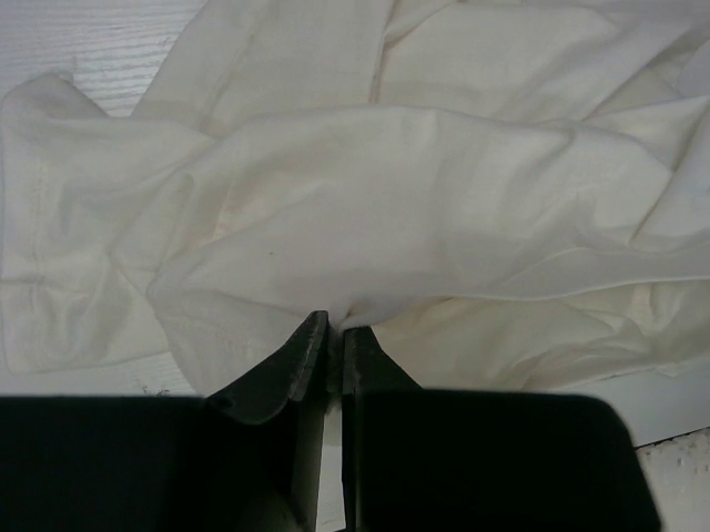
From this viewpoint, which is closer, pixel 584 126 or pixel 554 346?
pixel 584 126

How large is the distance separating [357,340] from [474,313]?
0.142 m

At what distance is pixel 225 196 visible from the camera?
226 millimetres

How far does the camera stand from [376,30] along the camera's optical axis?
9.13 inches

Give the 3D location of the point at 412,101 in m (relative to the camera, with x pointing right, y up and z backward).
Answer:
(0.035, 0.097, -0.245)

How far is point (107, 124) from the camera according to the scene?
0.739ft

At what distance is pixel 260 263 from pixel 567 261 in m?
0.159

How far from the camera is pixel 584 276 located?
0.223 m

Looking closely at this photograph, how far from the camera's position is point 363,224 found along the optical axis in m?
0.223

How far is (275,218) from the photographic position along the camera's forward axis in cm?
22.6

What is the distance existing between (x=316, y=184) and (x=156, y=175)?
8.6 cm

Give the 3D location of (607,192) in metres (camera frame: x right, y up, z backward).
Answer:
(0.130, 0.041, -0.218)

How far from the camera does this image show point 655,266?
0.219 metres

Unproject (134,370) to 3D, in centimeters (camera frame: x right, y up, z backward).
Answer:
(-13.4, -6.1, -26.8)

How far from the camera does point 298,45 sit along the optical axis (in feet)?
0.759

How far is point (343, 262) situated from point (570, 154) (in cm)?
12.6

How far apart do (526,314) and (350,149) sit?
0.435ft

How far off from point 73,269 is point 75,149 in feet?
0.219

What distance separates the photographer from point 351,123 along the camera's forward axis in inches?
8.68
